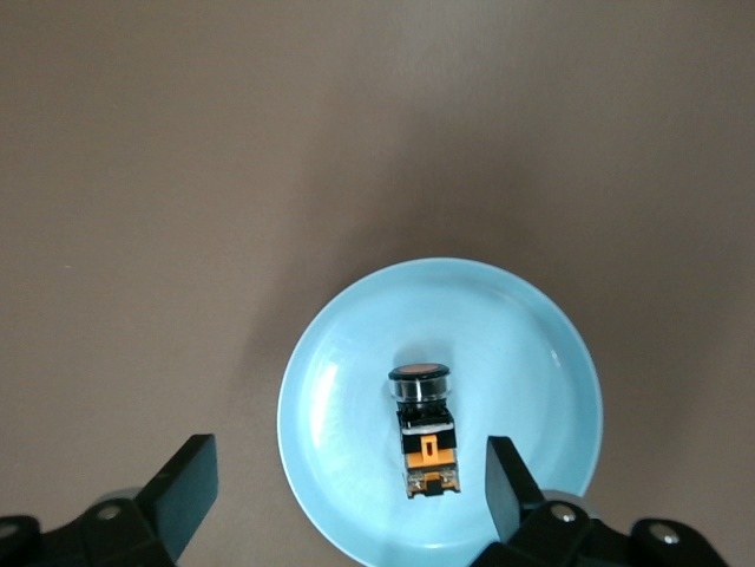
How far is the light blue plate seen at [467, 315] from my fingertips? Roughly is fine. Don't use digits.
thirteen centimetres
